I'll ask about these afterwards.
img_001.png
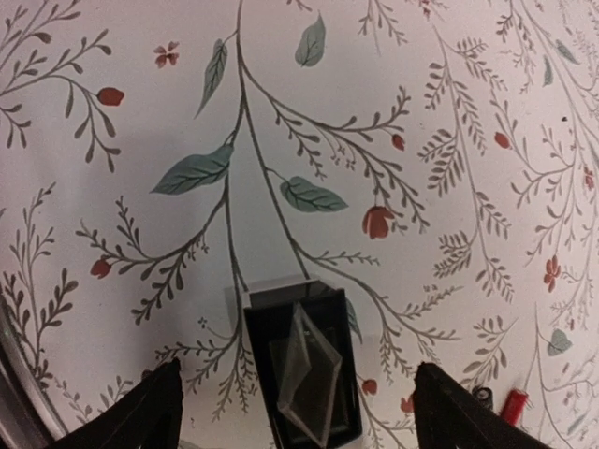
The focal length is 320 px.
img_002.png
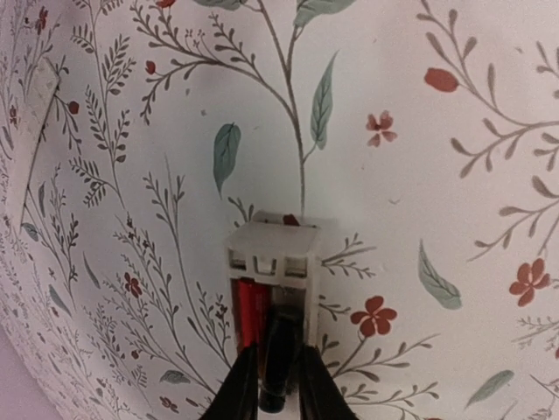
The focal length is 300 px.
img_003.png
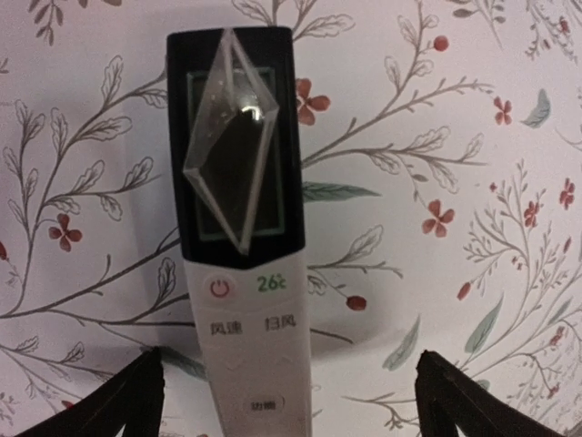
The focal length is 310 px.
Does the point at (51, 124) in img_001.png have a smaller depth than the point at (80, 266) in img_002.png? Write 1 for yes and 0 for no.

1

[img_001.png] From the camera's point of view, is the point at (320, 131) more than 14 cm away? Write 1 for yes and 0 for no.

0

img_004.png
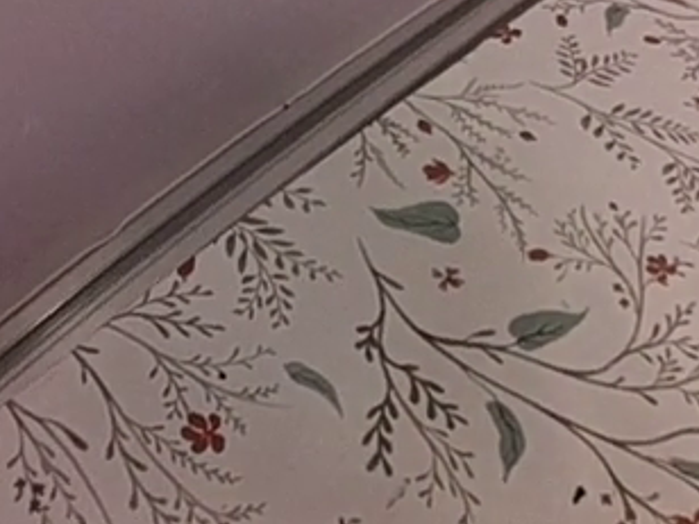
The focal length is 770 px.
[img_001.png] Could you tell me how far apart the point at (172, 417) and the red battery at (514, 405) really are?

Roughly 16.6 cm

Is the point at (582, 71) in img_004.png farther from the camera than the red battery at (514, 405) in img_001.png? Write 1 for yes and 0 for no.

1

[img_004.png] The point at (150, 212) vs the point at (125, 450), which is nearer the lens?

The point at (125, 450)

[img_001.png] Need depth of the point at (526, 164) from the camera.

Roughly 13.1 cm

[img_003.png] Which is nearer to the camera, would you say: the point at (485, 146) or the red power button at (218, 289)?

The red power button at (218, 289)

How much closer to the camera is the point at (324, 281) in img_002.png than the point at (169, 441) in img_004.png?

12.6 cm

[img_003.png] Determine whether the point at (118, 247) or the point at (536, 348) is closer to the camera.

The point at (118, 247)

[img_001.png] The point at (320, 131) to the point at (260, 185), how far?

Roughly 2.9 cm

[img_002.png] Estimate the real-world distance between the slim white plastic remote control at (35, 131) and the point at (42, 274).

Roughly 12.1 cm

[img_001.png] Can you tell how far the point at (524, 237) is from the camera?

Roughly 13.0 cm

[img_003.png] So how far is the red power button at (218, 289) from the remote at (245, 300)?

Roughly 0.7 cm

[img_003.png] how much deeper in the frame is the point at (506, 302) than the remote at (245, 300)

Roughly 5.0 cm

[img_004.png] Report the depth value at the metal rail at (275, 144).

Roughly 32.7 cm

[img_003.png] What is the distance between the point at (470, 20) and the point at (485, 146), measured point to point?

Roughly 5.1 cm

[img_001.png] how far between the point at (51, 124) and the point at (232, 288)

Roughly 9.2 cm

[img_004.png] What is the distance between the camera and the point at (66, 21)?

Roughly 23.1 cm

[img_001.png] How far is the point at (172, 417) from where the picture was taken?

Roughly 8.3 cm

